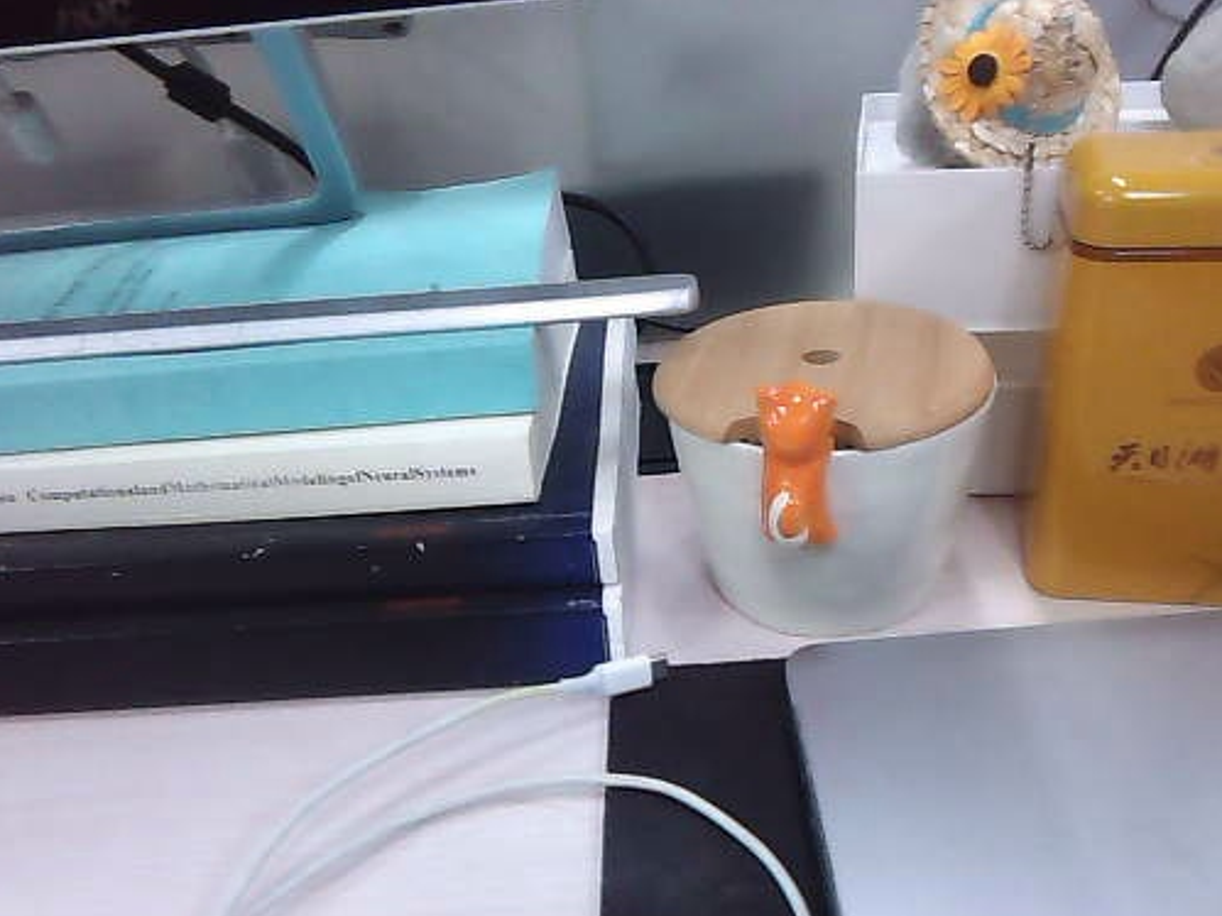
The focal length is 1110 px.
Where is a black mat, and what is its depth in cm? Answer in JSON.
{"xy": [694, 733], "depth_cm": 32.4}
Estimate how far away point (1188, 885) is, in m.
0.243
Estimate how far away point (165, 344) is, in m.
0.348
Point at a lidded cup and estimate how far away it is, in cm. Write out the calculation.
Pixel: (826, 498)
Edges: (682, 467), (968, 467)
Apparent size = 968 − 682 = 286 px
Actual size ≈ 8.6 cm
Depth = focal length × actual size ÷ apparent size = 1110 × 8.6 ÷ 286 = 33.4 cm
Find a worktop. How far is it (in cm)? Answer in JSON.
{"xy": [55, 875], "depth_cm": 30.0}
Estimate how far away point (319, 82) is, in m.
0.399
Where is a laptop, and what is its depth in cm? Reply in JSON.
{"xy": [1110, 831], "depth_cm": 25.7}
